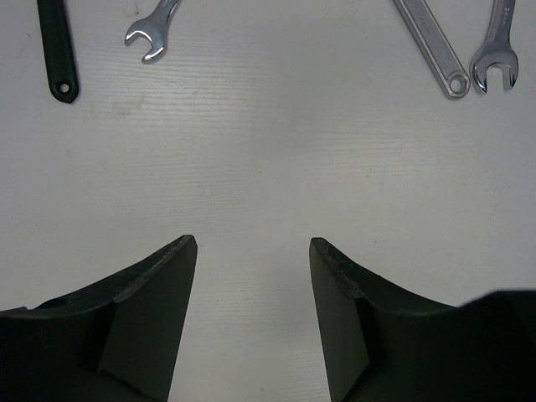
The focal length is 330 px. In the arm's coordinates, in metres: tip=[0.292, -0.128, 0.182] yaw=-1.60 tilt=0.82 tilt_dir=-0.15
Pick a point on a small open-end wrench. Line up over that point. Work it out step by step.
Small open-end wrench: at (154, 33)
Where the gripper would land: (237, 212)
Offset right in the picture ≈ -0.075 m
Offset up in the picture ≈ 0.163 m
Picture right, in the arm's axes = (cos(yaw), sin(yaw)) = (cos(-1.60), sin(-1.60)) = (-0.029, -1.000)
Picture up, in the arm's axes = (-sin(yaw), cos(yaw)) = (1.000, -0.029)
Move = offset right × picture right + offset up × picture up = -0.075 × (-0.029, -1.000) + 0.163 × (1.000, -0.029) = (0.165, 0.070) m
Target = tip + move = (0.292, -0.128) + (0.165, 0.070) = (0.457, -0.058) m
Distance to move = √(0.165² + 0.070²) = 0.179 m
Lined up before the move (within 0.02 m)? 0.179 ≥ 0.02, so no
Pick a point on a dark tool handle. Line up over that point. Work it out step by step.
Dark tool handle: at (60, 51)
Where the gripper would land: (237, 212)
Offset right in the picture ≈ -0.154 m
Offset up in the picture ≈ 0.143 m
Picture right, in the arm's axes = (cos(yaw), sin(yaw)) = (cos(-1.60), sin(-1.60)) = (-0.029, -1.000)
Picture up, in the arm's axes = (-sin(yaw), cos(yaw)) = (1.000, -0.029)
Move = offset right × picture right + offset up × picture up = -0.154 × (-0.029, -1.000) + 0.143 × (1.000, -0.029) = (0.147, 0.150) m
Target = tip + move = (0.292, -0.128) + (0.147, 0.150) = (0.439, 0.022) m
Distance to move = √(0.147² + 0.150²) = 0.210 m
Lined up before the move (within 0.02 m)? 0.210 ≥ 0.02, so no
